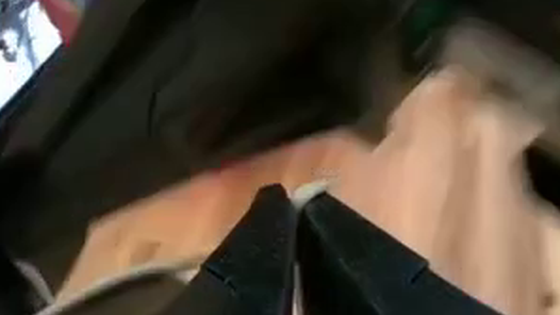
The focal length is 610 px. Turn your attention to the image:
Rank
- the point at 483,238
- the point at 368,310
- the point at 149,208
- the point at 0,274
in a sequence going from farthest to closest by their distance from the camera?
the point at 149,208
the point at 483,238
the point at 0,274
the point at 368,310

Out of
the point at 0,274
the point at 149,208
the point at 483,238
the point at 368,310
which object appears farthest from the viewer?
the point at 149,208

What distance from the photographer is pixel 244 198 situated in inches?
17.49

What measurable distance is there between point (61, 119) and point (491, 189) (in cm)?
34.3

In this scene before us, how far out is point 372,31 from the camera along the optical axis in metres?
0.108

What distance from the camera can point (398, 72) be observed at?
0.120 m

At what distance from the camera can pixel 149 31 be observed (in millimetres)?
119

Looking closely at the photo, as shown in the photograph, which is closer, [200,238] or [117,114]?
[117,114]

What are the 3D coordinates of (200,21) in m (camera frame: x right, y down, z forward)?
(-0.015, -0.026, 0.115)

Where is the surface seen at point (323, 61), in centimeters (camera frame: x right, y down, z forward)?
(0.8, -1.9, 12.1)

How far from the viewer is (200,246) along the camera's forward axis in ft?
1.369

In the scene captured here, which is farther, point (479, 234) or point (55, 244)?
point (479, 234)

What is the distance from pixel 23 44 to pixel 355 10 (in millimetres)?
3119

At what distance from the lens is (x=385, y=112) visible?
5.16 inches

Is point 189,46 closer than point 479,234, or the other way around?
point 189,46

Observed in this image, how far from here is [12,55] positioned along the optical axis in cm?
283.7

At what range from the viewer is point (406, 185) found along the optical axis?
42.3cm

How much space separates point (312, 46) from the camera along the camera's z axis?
0.375 ft

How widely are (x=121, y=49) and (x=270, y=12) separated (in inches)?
1.22

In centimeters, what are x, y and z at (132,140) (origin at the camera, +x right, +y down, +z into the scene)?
(-2.8, -0.3, 11.3)

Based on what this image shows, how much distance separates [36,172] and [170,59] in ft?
0.110

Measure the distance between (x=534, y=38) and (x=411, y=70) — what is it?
0.080 ft

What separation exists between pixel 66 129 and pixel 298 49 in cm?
4.7
